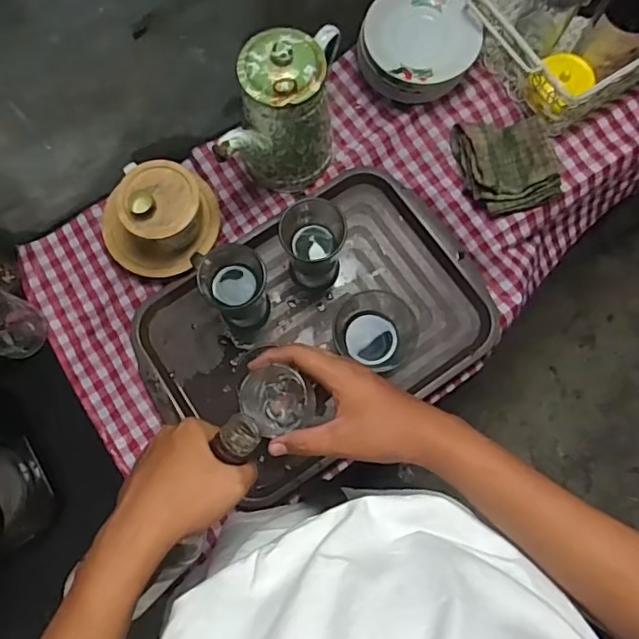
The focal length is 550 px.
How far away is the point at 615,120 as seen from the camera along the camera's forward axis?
0.757m

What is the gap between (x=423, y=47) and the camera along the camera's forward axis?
0.710m

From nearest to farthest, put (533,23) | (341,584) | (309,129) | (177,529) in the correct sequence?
(341,584) → (177,529) → (309,129) → (533,23)

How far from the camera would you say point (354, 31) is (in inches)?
28.89

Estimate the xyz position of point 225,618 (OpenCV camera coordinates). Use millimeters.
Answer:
(-57, 179, 336)

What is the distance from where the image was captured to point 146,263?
720mm

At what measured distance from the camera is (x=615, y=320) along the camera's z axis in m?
1.532

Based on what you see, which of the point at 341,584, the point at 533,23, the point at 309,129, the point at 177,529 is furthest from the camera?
the point at 533,23

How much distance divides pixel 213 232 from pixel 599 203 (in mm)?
558

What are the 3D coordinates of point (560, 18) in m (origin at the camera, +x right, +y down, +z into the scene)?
(0.313, -0.393, 0.728)

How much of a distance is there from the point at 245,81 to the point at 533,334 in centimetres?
123.9

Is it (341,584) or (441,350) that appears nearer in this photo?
(341,584)

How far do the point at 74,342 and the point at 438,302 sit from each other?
0.489 metres

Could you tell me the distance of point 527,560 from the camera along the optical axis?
40.4 cm

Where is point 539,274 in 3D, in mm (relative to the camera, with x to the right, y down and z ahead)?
(309, -65, 800)

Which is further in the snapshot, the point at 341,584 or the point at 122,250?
the point at 122,250

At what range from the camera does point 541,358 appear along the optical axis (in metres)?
1.561

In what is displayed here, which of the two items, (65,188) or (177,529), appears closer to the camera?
(177,529)

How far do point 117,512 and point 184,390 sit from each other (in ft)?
1.110

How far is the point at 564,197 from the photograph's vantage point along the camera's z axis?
2.448 ft

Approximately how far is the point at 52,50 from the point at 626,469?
1515 millimetres

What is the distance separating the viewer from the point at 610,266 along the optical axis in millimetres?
1530

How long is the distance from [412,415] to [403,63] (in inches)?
19.44
